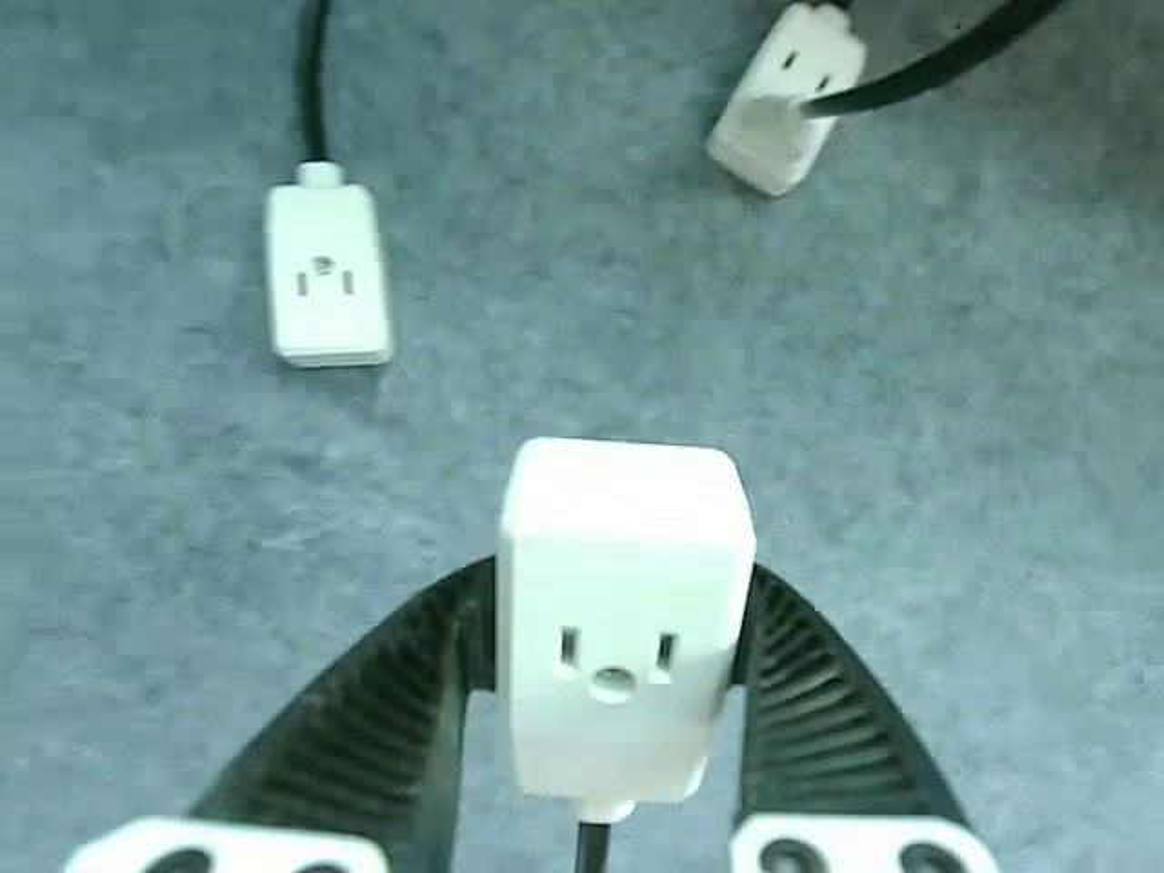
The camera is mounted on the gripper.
Along whichever side is longest, how long is the outlet socket?

0.060 meters

Determine whether the outlet socket is narrower than 0.06 meters. Write 1 for yes and 0 for no.

1

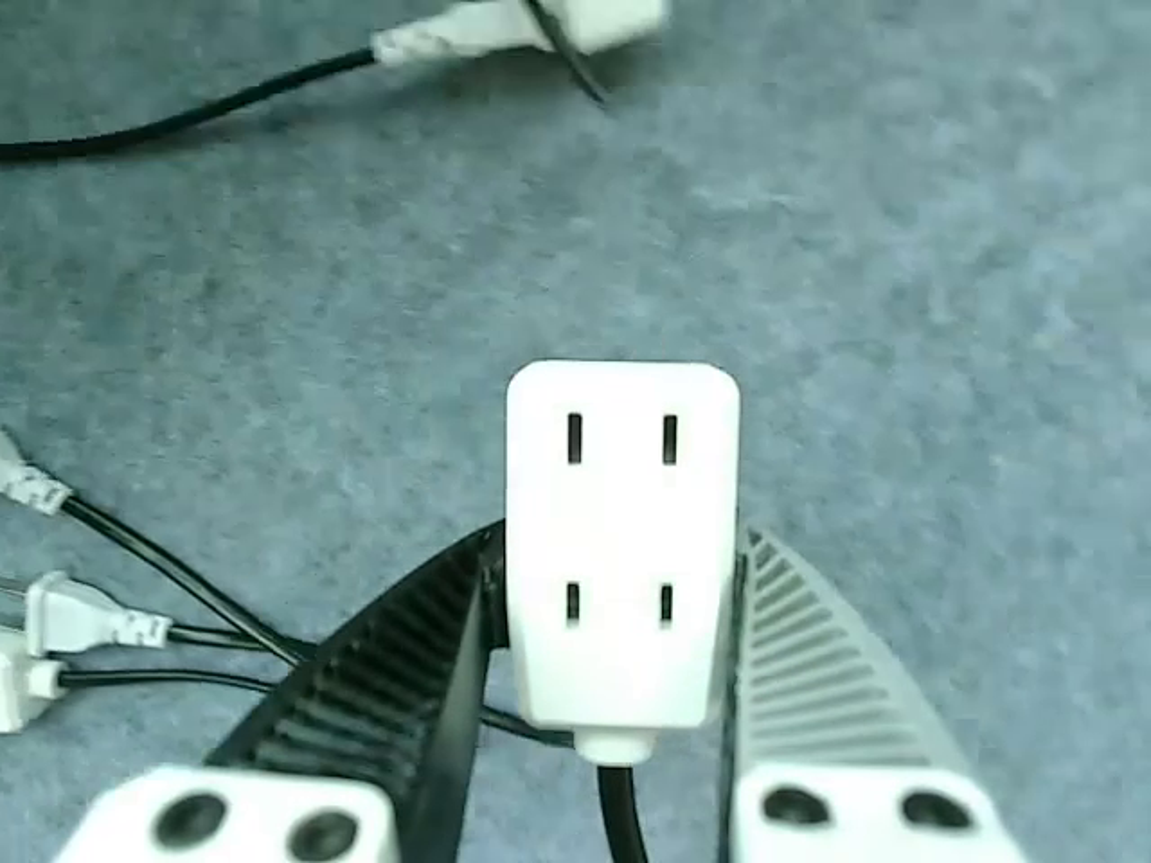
Along whichever side is longest, how long is the white outlet block?

0.062 meters

Determine whether the white outlet block is narrower than 0.02 meters. Write 1 for yes and 0 for no.

0

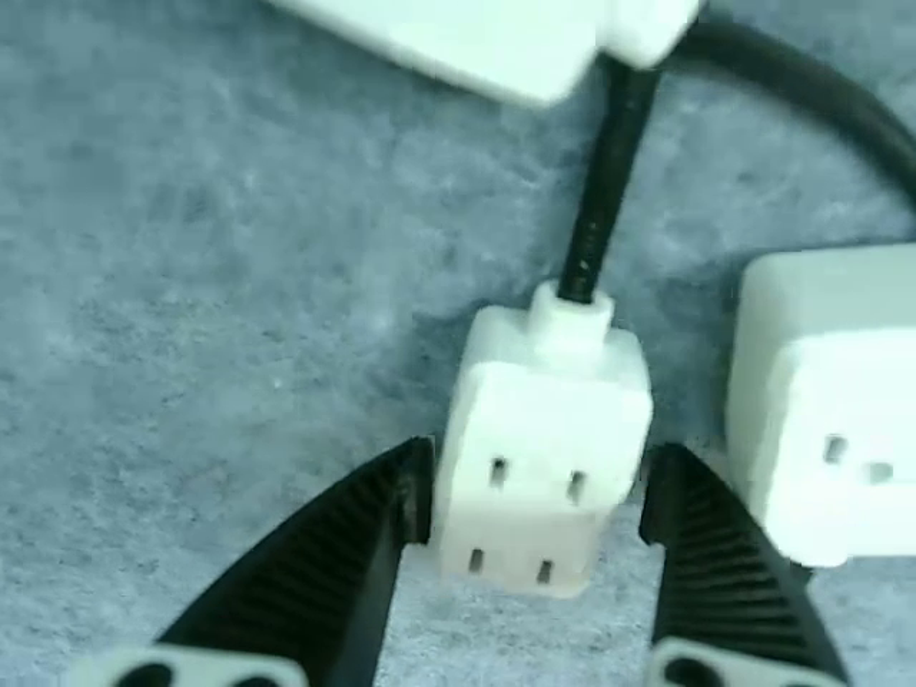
Determine whether the small white outlet socket is narrower than 0.02 meters. Write 1 for yes and 0 for no.

0

